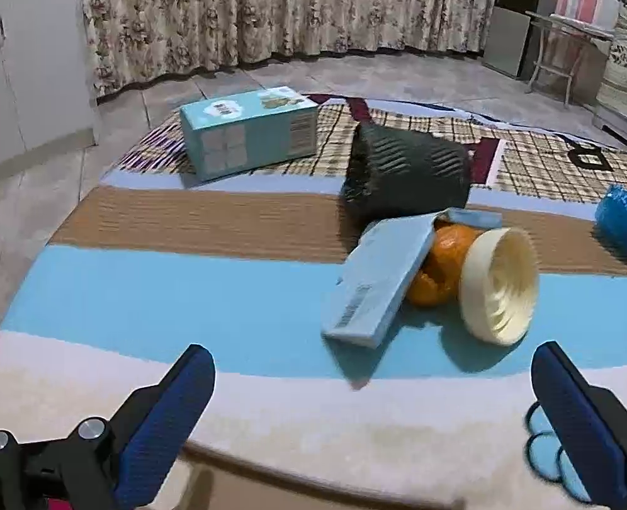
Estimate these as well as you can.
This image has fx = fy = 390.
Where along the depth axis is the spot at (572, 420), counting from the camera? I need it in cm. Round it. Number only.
7
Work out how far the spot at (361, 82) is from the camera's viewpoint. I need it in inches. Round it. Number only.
77
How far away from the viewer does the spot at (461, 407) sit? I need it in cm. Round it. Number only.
16
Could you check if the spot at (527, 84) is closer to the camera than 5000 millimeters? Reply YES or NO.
YES
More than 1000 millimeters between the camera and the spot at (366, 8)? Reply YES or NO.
YES
